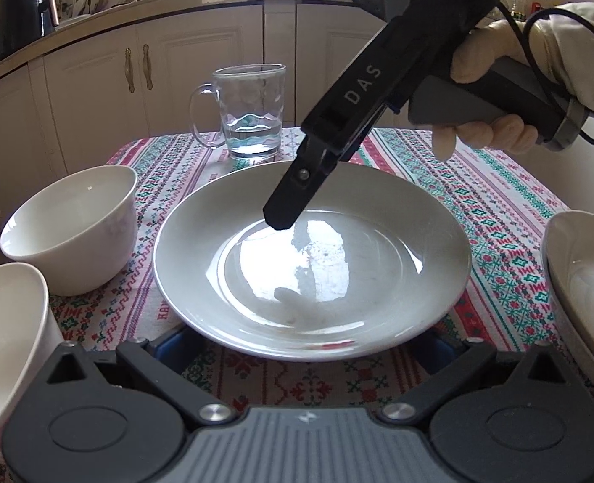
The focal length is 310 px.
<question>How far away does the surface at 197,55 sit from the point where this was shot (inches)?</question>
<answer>28.9</answer>
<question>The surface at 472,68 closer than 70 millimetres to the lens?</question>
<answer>No</answer>
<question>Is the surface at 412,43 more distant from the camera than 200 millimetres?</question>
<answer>No</answer>
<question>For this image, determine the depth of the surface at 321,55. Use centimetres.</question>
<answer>75.7</answer>
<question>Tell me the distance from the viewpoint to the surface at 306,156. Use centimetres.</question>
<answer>14.0</answer>
